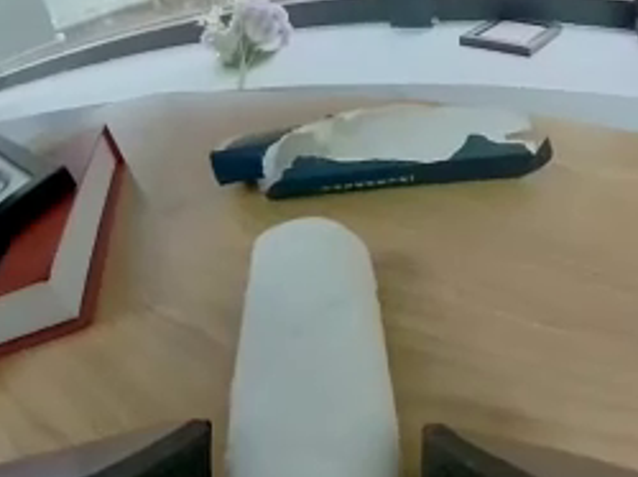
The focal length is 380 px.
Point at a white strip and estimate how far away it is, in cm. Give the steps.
Position in the image: (312, 345)
Edges: (230, 383), (391, 383)
Span in the image = 391 - 230 = 161 px
Physical span ≈ 4.2 cm
Distance = focal length × physical span / span in the image = 380 × 4.2 / 161 = 9.9 cm
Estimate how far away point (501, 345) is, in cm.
12.4
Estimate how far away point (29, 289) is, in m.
0.142
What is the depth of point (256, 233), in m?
0.188
